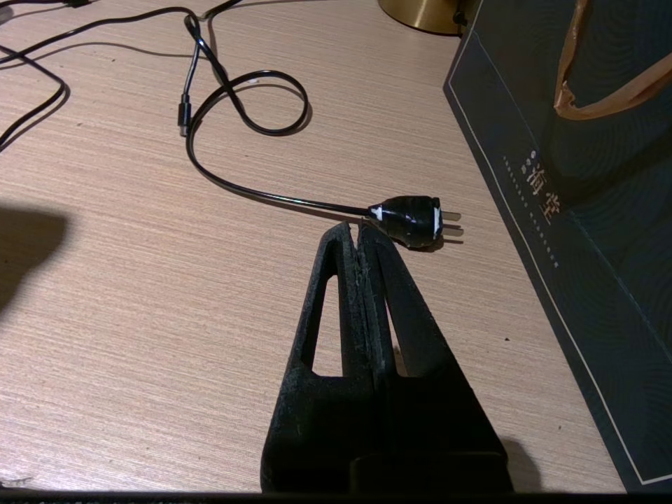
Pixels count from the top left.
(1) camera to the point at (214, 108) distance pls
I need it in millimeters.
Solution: 337mm
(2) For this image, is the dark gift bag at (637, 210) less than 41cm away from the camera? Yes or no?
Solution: Yes
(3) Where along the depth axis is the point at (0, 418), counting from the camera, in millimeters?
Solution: 202mm
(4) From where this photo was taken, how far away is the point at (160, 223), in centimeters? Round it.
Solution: 27cm
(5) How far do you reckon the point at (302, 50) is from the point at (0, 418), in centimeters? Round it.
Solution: 34cm
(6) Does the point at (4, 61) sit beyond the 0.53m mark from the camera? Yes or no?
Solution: No
